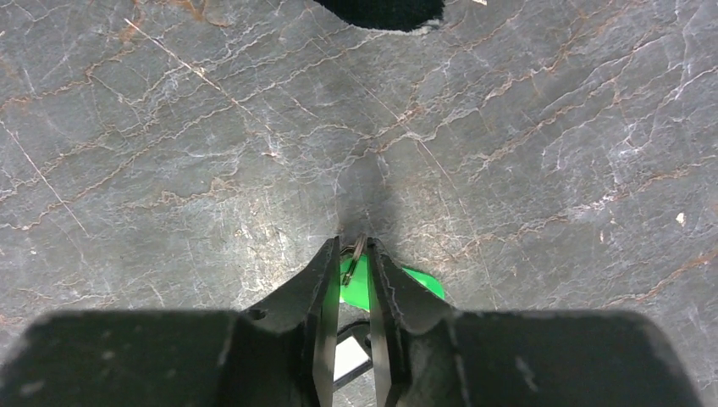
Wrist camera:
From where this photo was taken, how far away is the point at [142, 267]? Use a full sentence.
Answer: The point at [142, 267] is at a depth of 16.3 centimeters.
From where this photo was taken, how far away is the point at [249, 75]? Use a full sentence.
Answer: The point at [249, 75] is at a depth of 14.9 centimeters.
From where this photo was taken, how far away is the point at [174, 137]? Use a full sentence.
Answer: The point at [174, 137] is at a depth of 15.3 centimeters.
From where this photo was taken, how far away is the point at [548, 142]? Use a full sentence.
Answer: The point at [548, 142] is at a depth of 15.0 centimeters.
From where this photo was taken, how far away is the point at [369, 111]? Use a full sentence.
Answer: The point at [369, 111] is at a depth of 15.0 centimeters.
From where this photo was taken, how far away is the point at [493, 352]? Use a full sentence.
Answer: The point at [493, 352] is at a depth of 3.1 centimeters.
